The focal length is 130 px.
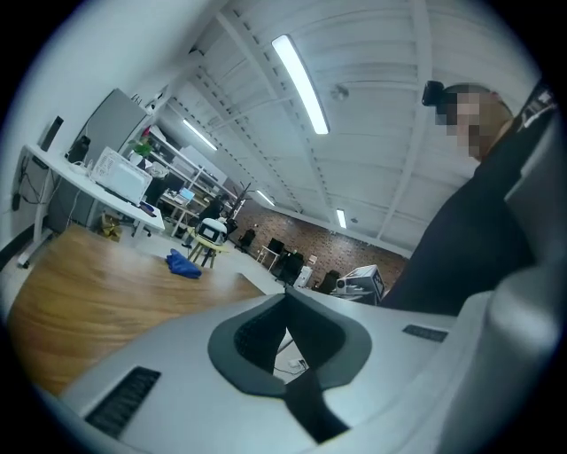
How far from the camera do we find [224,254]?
3.92m

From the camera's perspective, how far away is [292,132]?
219.1cm

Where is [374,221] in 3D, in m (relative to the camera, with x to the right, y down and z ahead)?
(2.732, -0.168, 3.642)

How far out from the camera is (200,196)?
12.315ft

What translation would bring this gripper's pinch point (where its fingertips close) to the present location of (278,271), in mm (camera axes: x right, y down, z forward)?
(-242, 1662, 4814)

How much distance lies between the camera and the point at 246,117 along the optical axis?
7.231 ft

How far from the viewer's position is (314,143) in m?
2.21

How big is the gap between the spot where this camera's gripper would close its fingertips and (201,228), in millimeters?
1627

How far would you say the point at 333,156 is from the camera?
228.8 centimetres

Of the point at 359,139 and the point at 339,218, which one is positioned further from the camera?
the point at 339,218

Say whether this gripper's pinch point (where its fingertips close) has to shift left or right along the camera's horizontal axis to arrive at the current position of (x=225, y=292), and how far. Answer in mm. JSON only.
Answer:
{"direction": "left", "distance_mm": 301}

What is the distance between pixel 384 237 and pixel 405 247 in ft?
2.89

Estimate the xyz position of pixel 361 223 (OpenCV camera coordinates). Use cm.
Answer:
(260.2, -12.5, 415.1)

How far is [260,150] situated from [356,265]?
4.61m

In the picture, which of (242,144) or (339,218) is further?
(339,218)

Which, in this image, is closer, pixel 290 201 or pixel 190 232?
pixel 190 232

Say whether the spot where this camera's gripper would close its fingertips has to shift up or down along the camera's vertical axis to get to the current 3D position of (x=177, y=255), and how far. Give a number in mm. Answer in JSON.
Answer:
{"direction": "down", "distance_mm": 82}

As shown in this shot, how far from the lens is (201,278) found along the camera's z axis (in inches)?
22.43

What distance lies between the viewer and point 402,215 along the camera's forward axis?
8.626 feet

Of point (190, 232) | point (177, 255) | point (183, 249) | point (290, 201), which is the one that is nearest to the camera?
point (177, 255)

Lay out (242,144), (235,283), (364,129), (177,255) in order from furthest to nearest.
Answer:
(242,144)
(364,129)
(235,283)
(177,255)

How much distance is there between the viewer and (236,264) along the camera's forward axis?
373.7 cm

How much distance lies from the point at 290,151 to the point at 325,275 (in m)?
3.94

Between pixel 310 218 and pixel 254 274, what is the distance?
303.4 centimetres

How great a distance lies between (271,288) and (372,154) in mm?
3750

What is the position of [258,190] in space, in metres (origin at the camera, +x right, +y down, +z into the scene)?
(-1.066, -1.470, 5.211)

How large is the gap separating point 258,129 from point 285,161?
1038 millimetres
